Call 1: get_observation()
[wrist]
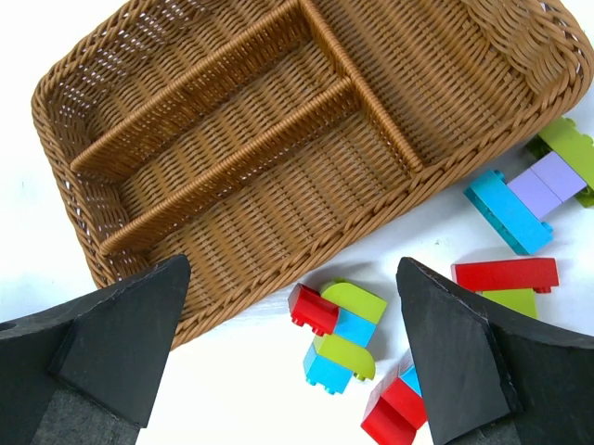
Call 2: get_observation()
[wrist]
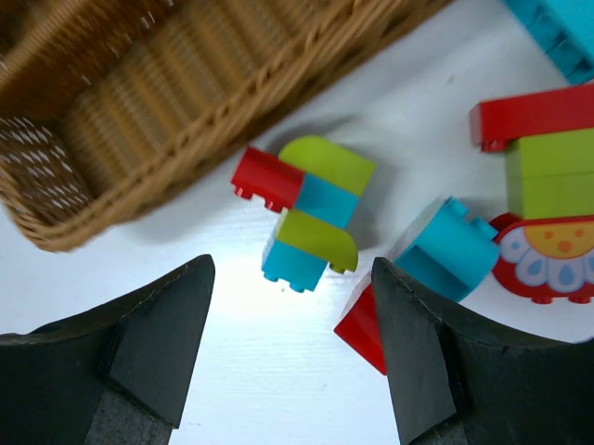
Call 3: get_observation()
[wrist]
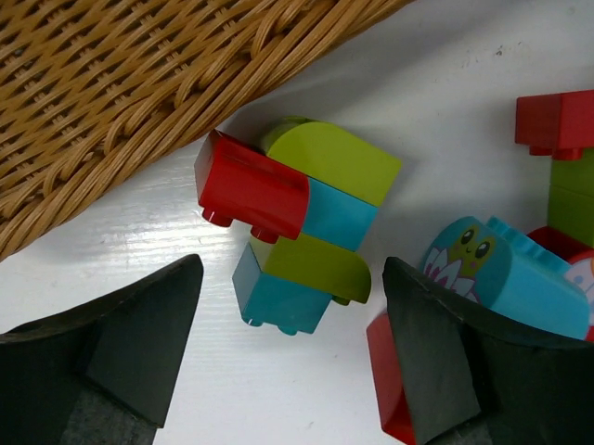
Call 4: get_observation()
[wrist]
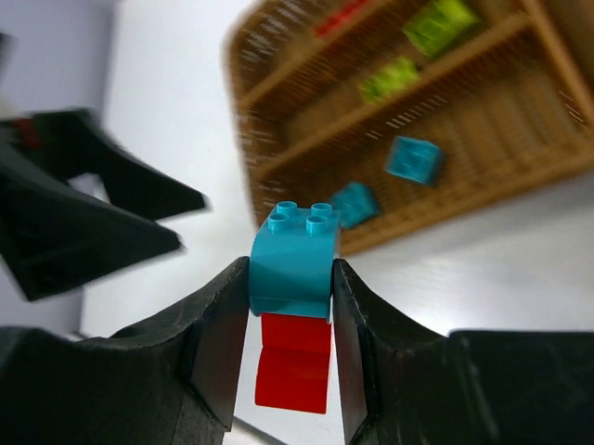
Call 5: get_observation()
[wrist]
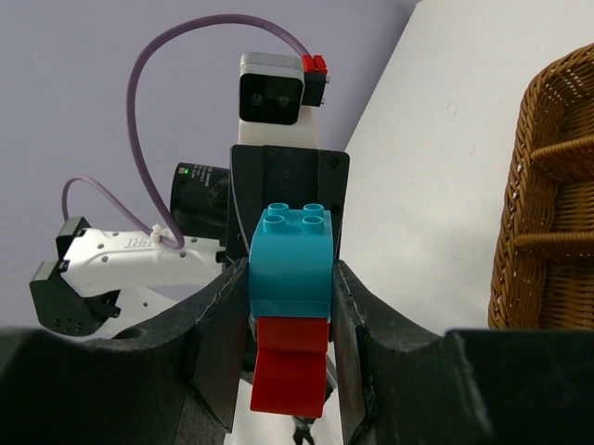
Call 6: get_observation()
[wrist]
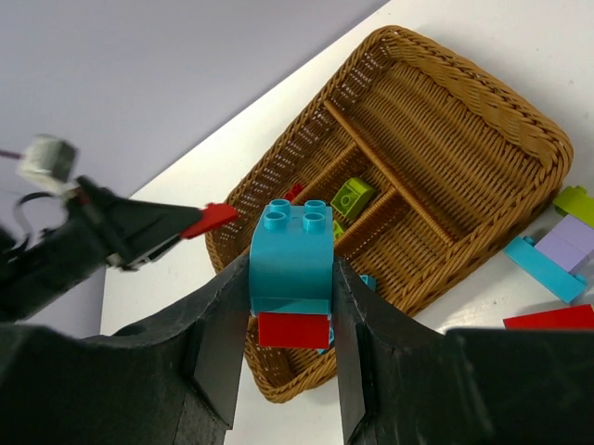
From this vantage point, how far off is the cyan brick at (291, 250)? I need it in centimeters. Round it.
14

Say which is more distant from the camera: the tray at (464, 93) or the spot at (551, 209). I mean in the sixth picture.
tray at (464, 93)

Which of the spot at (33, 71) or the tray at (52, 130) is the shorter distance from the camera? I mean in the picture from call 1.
tray at (52, 130)

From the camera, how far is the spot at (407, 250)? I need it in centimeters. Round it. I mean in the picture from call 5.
53

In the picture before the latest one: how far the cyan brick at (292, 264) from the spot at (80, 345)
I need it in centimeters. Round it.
10

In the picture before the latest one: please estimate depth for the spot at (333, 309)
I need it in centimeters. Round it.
13

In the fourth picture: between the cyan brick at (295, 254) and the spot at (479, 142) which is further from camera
spot at (479, 142)

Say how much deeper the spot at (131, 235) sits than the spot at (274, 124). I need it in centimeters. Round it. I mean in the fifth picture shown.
15

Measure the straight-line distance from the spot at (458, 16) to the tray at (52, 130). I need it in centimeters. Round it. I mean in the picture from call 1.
38

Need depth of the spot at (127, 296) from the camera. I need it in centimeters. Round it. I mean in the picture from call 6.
78

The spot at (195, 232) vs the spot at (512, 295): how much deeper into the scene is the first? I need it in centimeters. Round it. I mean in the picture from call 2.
5

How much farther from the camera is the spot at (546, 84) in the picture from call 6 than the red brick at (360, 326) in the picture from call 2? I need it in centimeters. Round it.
19

